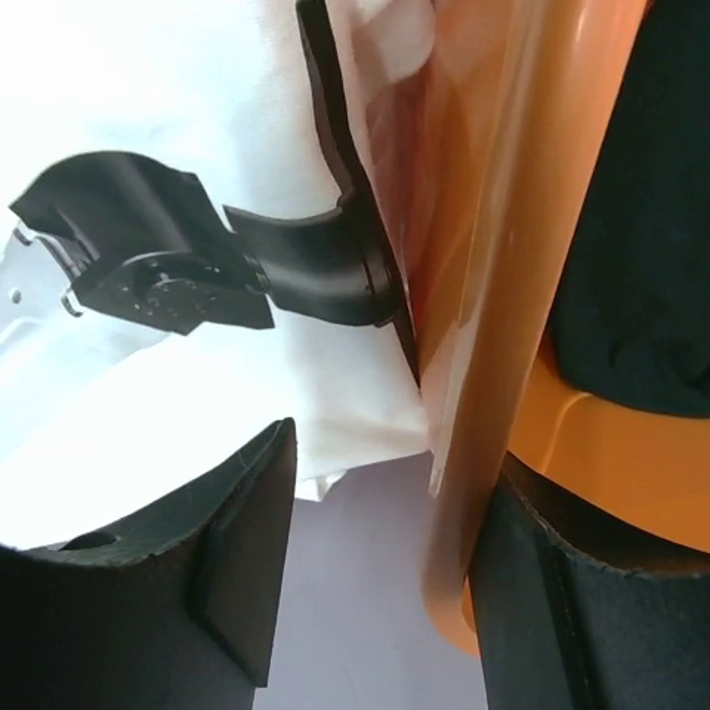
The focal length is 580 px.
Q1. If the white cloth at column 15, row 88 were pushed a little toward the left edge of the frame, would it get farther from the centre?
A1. yes

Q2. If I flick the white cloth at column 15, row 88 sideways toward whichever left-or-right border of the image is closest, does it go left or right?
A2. left

